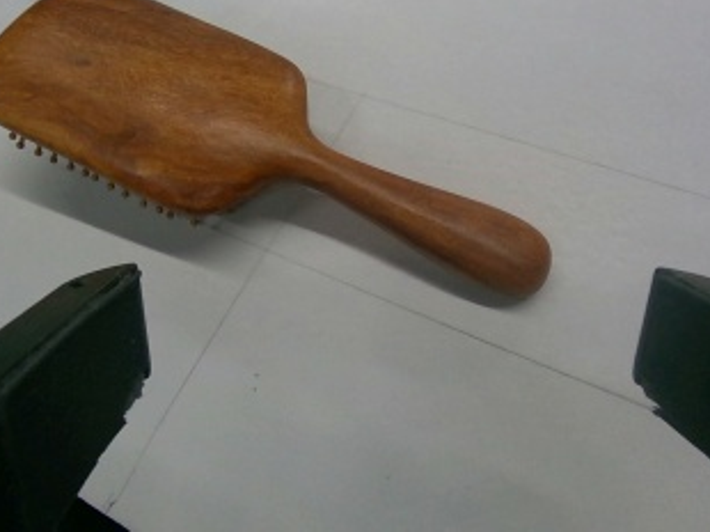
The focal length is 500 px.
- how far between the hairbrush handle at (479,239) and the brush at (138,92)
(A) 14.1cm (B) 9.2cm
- A
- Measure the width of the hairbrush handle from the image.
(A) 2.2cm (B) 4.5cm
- A
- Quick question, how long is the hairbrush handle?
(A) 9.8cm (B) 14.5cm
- A
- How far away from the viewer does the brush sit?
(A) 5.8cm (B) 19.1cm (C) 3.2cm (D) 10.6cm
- B
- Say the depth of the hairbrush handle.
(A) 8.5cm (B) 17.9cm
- B
